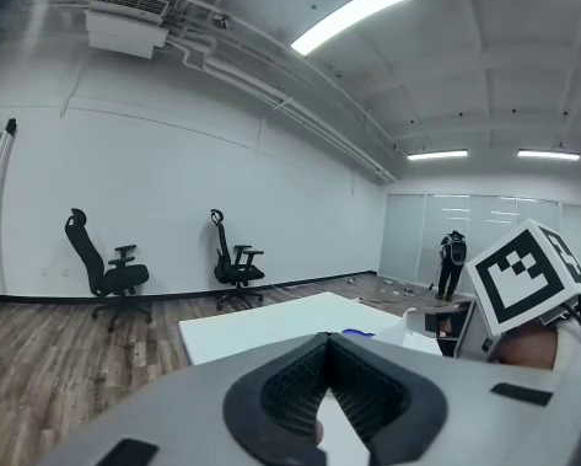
1. Find the depth of the spot at x=428, y=156.
288 centimetres
2. how far away is the spot at x=349, y=221 from the spot at x=463, y=253
254 centimetres
3. So how far is the spot at x=428, y=156 from the spot at x=183, y=207?
416 centimetres
4. In terms of distance to the camera, which is greater: the spot at x=463, y=253 or the spot at x=183, y=207?
The spot at x=463, y=253
5. From the camera's point of view, is the spot at x=442, y=173 more than 200 centimetres away? True or false?
True
6. How far into the scene is the spot at x=349, y=221, counting from the camera?
407 centimetres
7. Find the depth of the spot at x=251, y=165.
264 centimetres
